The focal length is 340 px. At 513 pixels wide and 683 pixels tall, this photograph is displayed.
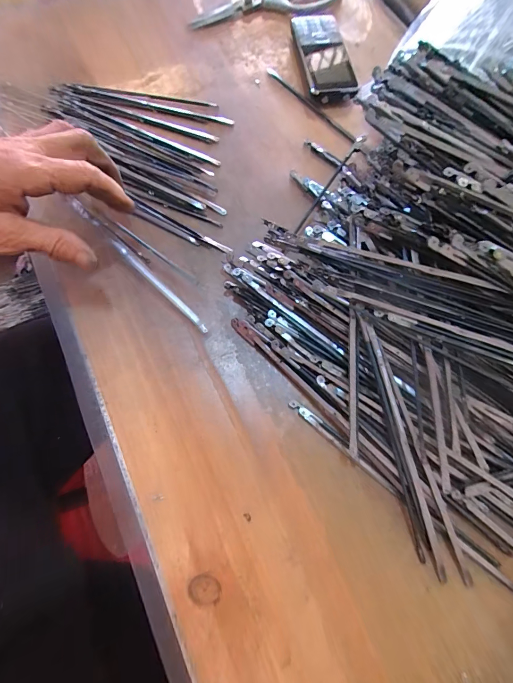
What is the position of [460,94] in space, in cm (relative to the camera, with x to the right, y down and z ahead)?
(14.4, -17.5, 22.6)

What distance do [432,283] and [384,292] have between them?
3.2 centimetres

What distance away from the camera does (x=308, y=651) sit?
22.5cm

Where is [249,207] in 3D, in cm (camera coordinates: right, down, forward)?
(-0.7, -12.9, 31.2)

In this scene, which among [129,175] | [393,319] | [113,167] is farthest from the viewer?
[129,175]

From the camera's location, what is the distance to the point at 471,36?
0.289 m

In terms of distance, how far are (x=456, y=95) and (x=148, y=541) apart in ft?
1.229

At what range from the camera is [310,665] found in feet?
0.730

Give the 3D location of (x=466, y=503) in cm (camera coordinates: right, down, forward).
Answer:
(14.3, 10.9, 24.1)

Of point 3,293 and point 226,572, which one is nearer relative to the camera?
point 226,572

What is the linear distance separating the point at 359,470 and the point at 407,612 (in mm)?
85

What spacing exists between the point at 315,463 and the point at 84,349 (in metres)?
0.198

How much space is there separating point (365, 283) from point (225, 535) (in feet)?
0.639

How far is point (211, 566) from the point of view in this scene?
232mm

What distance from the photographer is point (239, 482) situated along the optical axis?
0.816 ft

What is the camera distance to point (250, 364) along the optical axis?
10.61 inches

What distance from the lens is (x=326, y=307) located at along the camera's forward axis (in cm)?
24.8

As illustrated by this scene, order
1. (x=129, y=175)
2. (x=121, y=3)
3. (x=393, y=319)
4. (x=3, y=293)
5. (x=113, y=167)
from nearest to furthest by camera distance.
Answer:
(x=393, y=319) → (x=113, y=167) → (x=129, y=175) → (x=121, y=3) → (x=3, y=293)

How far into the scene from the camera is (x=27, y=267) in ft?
2.974

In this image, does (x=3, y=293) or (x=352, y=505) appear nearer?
(x=352, y=505)

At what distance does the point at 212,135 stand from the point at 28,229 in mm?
207

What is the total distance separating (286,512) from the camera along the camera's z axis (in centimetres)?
24.2

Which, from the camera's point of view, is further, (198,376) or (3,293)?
(3,293)
